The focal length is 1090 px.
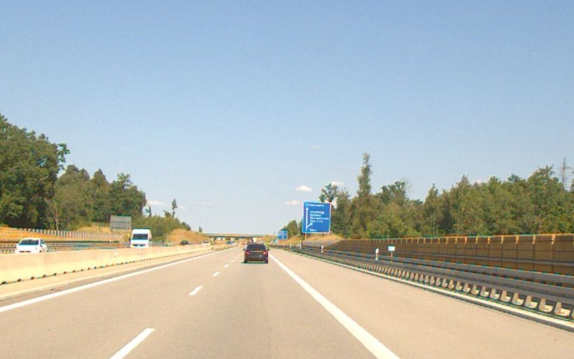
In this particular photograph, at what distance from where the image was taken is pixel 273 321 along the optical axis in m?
21.0

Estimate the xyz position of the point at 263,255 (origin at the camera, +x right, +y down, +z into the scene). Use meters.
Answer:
(-1.71, 5.10, 76.72)

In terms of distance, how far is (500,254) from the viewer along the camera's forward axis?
3507cm

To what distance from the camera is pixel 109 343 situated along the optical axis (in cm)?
1624

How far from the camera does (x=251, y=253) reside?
7651cm

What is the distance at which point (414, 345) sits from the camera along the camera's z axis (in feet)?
53.6

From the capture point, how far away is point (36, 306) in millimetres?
24672

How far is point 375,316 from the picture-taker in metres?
22.6

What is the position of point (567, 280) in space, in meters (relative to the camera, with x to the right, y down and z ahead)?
(5.99, 2.05, 23.19)

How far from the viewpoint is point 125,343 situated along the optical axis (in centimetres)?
1629

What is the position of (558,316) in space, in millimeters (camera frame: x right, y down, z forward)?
(5631, 2689, 22469)

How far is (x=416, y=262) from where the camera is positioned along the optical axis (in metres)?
45.5
